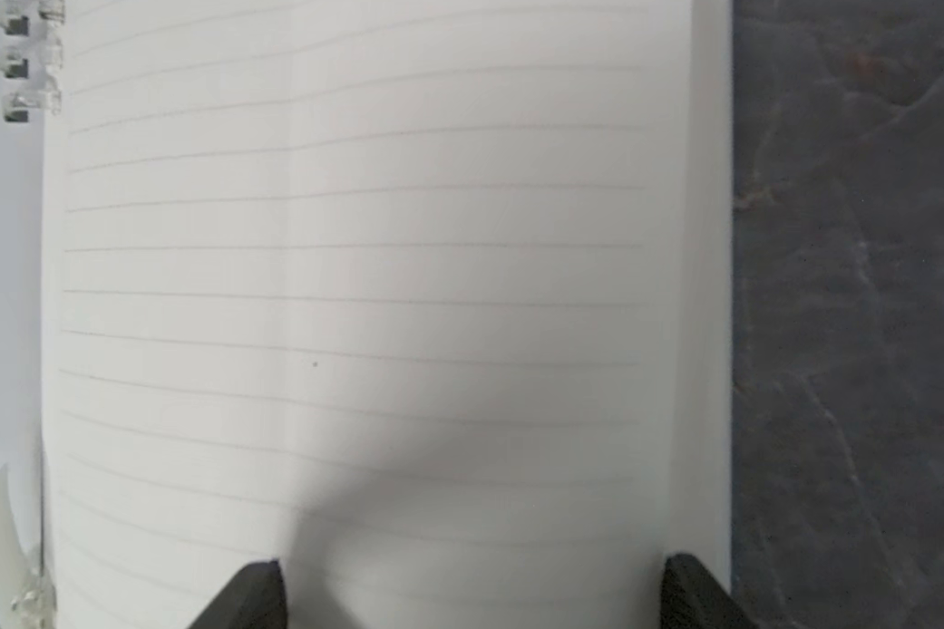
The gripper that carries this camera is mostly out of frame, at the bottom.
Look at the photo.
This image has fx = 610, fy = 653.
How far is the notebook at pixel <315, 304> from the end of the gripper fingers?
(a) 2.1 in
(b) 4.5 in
a

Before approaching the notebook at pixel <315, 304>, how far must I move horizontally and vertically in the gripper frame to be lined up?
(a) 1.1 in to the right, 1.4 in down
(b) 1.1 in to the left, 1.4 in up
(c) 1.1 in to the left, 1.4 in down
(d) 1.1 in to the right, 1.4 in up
b

